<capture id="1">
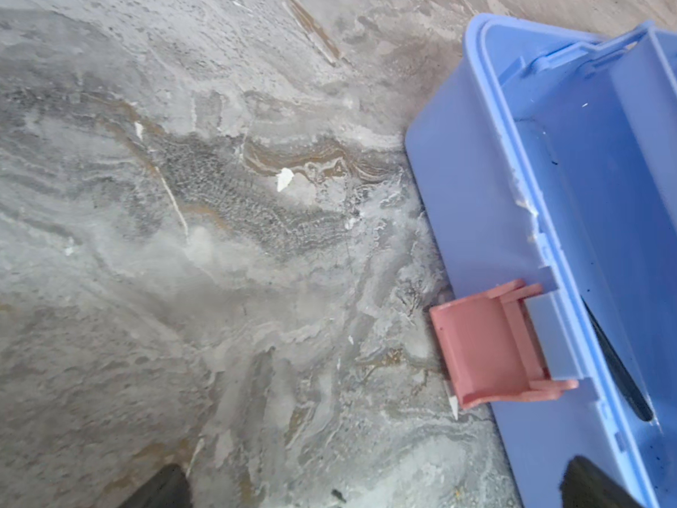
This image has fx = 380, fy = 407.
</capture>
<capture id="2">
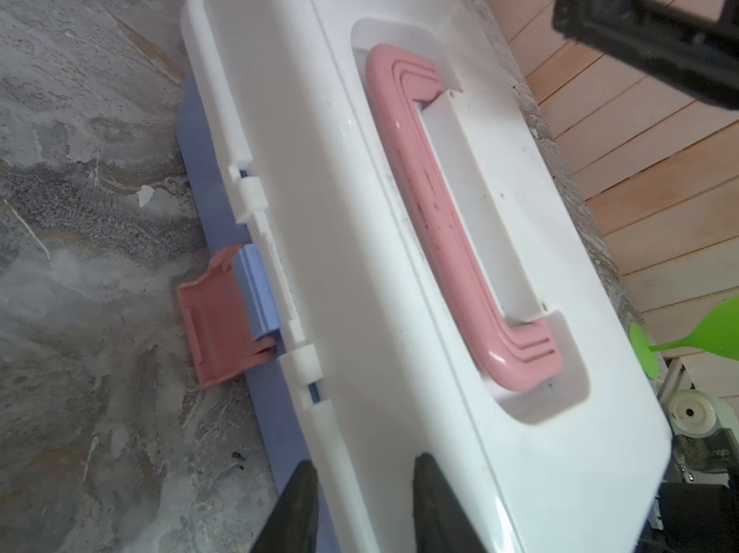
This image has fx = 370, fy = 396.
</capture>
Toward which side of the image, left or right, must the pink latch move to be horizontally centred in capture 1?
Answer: Left.
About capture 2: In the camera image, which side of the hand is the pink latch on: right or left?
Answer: Left.
